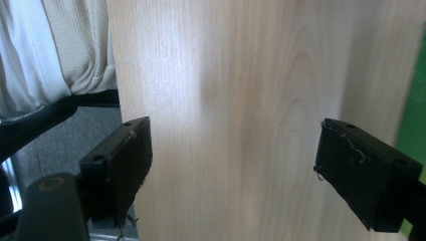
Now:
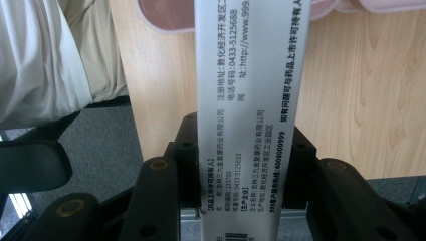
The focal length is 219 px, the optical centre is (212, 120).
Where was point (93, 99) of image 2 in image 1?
[70, 87]
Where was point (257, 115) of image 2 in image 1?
moved
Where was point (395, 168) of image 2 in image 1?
out of view
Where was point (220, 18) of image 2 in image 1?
moved
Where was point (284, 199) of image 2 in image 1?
on the gripper
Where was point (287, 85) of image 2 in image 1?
moved
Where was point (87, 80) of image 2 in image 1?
[56, 49]
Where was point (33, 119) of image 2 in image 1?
out of view
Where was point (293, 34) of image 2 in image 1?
moved
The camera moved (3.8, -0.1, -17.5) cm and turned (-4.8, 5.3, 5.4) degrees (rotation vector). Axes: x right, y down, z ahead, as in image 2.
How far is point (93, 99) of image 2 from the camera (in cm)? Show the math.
Same point in image 1: (70, 87)
Lens distortion: small
Corrected for the turn = (70, 87) rotated by (4.8, -5.3, -5.4) degrees = (33, 81)
Parallax in x = 33 - 93 = -60 px
Pixels from centre = 33 - 212 = -179 px
Depth = (focal length · move right - pixels from centre · move ahead) / parallax = (219 · 3.8 - (-179) · (-17.5)) / (-60) = (832.2 - 3132.5) / (-60) = -2300.3 / (-60) = 38.3 cm
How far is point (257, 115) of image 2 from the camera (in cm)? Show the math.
Same point in image 1: it moved, so can't triangulate
Depth by eye ≈ 6.5 cm
